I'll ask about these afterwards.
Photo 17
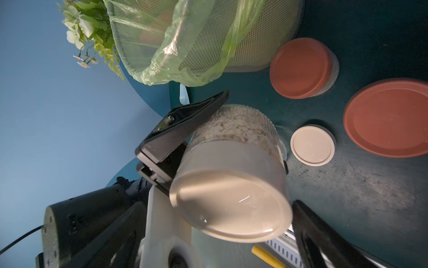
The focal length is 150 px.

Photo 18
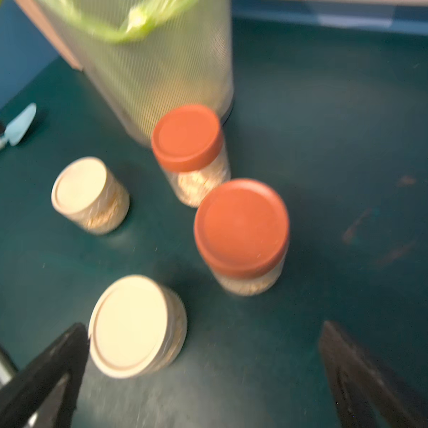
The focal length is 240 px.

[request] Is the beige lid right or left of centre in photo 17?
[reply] right
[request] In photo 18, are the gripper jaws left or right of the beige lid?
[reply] right
